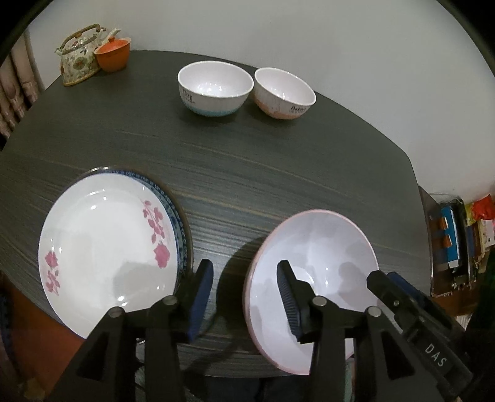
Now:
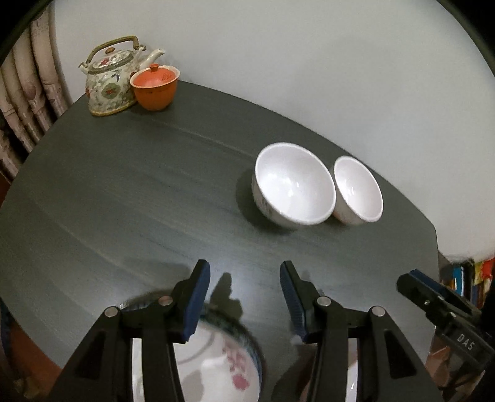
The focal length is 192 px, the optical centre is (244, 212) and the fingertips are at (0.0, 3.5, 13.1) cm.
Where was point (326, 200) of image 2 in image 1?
[245, 87]
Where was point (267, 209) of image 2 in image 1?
[189, 97]
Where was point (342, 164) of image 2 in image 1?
[267, 72]
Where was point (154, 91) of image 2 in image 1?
[112, 54]
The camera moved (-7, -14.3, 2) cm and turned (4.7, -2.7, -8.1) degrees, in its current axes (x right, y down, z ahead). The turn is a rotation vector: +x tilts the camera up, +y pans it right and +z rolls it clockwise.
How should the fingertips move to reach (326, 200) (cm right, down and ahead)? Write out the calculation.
Match in image 1: (245, 87)
Lens distortion: too large to triangulate
Estimated depth ≈ 24.7 cm
Right of the camera ≈ 11.3 cm
Down from the camera ≈ -1.6 cm
Offset = (right, down, depth) - fingertips = (11.3, -1.6, 24.7) - (0.0, 3.5, 13.1) = (11.3, -5.1, 11.6) cm
Would closing now pinch that exact spot? no
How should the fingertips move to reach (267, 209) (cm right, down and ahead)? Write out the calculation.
Match in image 1: (189, 97)
Lens distortion: too large to triangulate
Estimated depth ≈ 21.7 cm
Right of the camera = (x - centre x) · depth / focal length = (267 - 244) · 21.7 / 192 = 2.6 cm
Down from the camera = (y - centre y) · depth / focal length = (209 - 212) · 21.7 / 192 = -0.3 cm
Offset = (right, down, depth) - fingertips = (2.6, -0.3, 21.7) - (0.0, 3.5, 13.1) = (2.6, -3.8, 8.6) cm
Would closing now pinch that exact spot? no
